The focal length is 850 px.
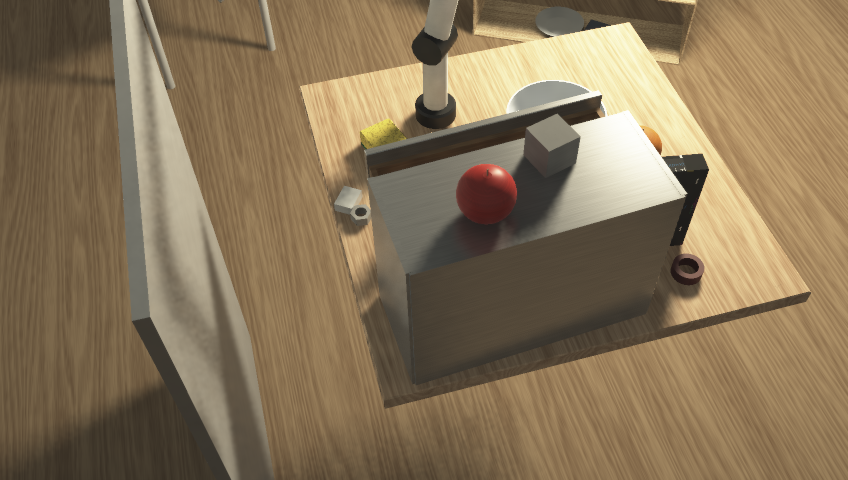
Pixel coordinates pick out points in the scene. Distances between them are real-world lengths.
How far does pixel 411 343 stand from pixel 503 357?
18.1 cm

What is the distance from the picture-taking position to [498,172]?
3.459 feet

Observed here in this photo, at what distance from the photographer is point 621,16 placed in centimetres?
313.2

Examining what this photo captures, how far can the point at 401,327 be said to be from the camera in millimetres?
1214

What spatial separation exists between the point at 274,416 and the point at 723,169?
125.6cm

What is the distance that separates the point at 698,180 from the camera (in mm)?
1289

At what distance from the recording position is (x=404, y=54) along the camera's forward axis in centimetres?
302.3

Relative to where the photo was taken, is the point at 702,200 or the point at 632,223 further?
the point at 702,200

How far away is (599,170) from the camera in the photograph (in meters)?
1.146

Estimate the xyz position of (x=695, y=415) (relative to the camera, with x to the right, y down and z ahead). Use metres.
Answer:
(0.683, 0.441, 2.144)

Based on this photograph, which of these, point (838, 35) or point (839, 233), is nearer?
point (839, 233)

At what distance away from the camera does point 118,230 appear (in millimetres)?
2550

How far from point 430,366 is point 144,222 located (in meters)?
0.451

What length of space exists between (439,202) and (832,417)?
1510 millimetres

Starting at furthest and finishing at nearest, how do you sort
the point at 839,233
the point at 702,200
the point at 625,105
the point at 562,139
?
the point at 839,233
the point at 625,105
the point at 702,200
the point at 562,139

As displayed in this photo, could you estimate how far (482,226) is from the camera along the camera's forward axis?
1.091 metres

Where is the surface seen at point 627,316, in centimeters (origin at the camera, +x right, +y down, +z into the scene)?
(31.5, 11.8, 132.0)
